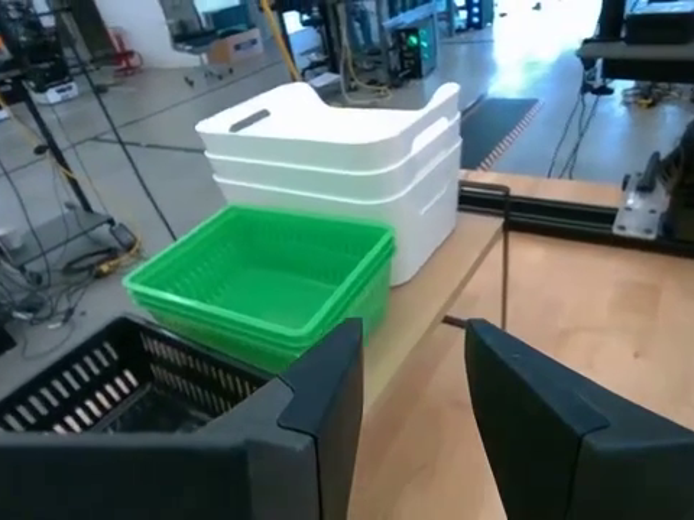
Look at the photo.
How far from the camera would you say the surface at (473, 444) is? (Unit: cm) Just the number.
40.9
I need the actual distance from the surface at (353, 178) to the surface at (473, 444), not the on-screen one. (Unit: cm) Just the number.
26.2
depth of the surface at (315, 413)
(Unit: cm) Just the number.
6.4
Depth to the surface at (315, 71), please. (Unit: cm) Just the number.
471.5
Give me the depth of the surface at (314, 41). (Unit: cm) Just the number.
463.5
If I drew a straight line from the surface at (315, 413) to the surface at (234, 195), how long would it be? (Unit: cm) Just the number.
35.0
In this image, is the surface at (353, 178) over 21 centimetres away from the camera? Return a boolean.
true
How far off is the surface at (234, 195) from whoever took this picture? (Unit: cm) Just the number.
39.4
